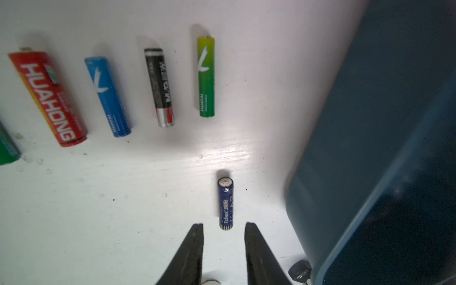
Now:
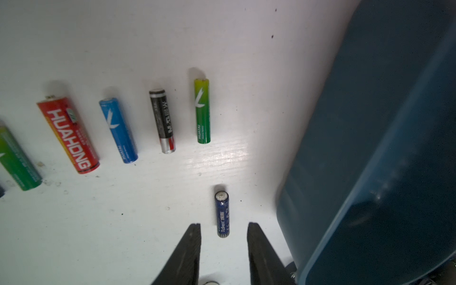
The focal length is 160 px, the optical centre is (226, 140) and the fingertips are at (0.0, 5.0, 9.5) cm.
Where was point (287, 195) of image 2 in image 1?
[300, 182]
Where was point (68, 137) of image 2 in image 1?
[47, 100]
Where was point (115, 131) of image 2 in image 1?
[104, 96]
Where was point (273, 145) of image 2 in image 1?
[285, 126]
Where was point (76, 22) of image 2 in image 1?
out of view
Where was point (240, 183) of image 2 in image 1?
[246, 169]
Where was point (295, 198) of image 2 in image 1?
[309, 186]
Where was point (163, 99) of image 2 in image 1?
[160, 60]
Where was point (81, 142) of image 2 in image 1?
[64, 108]
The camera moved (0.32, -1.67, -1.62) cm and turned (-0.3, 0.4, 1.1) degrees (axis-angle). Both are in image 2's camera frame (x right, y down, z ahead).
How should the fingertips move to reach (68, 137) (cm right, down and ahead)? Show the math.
Match in image 1: (47, 100)
Lens distortion: small
Corrected for the turn = (47, 100) rotated by (0.3, -0.4, -1.1) degrees = (43, 102)
Parallax in y = 102 - 137 = -35 px
Pixels from centre = 102 - 140 = -38 px
Depth = (focal length * move down - pixels from centre * move ahead) / parallax = (160 * (-1.67) - (-38) * (-1.62)) / (-35) = (-267.2 - 61.56) / (-35) = -328.76 / (-35) = 9.4 cm
Right of the camera = (x - centre x) * depth / focal length = (68 - 226) * 9.4 / 160 = -9.3 cm
Down from the camera = (y - centre y) * depth / focal length = (137 - 140) * 9.4 / 160 = -0.2 cm
From the fingertips = (right, down, depth) - fingertips = (-9.3, -0.2, 9.4) - (0.0, 5.0, 9.5) = (-9.3, -5.2, -0.1) cm
If I closed now, would that point be between the fingertips? no
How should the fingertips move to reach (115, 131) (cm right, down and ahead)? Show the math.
Match in image 1: (104, 96)
Lens distortion: small
Corrected for the turn = (104, 96) rotated by (0.3, -0.4, -1.1) degrees = (101, 97)
Parallax in y = 97 - 131 = -34 px
Pixels from centre = 97 - 140 = -43 px
Depth = (focal length * move down - pixels from centre * move ahead) / parallax = (160 * (-1.67) - (-43) * (-1.62)) / (-34) = (-267.2 - 69.66) / (-34) = -336.86 / (-34) = 9.9 cm
Right of the camera = (x - centre x) * depth / focal length = (115 - 226) * 9.9 / 160 = -6.9 cm
Down from the camera = (y - centre y) * depth / focal length = (131 - 140) * 9.9 / 160 = -0.6 cm
From the fingertips = (right, down, depth) - fingertips = (-6.9, -0.6, 9.9) - (0.0, 5.0, 9.5) = (-6.9, -5.6, 0.4) cm
If I closed now, would that point be between the fingertips? no
